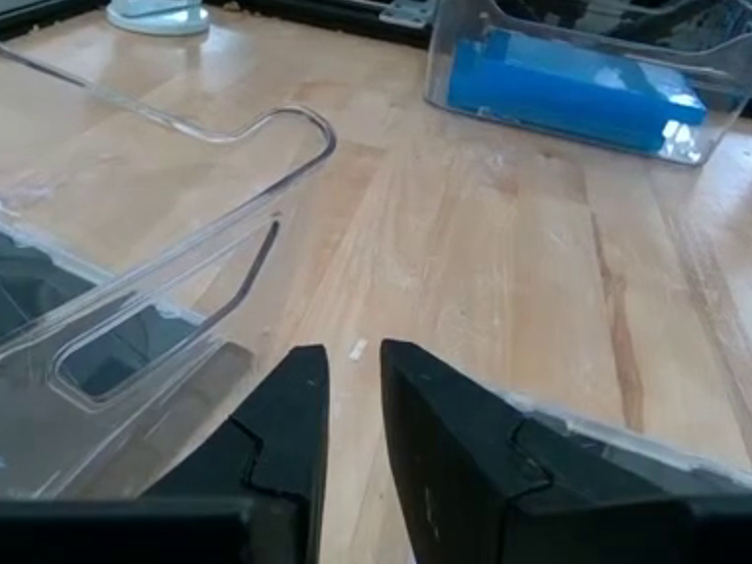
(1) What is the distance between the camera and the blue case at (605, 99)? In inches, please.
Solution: 20.2 in.
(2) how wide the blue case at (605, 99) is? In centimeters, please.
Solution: 6.9 cm.
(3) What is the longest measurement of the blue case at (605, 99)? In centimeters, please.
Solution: 20.0 cm.
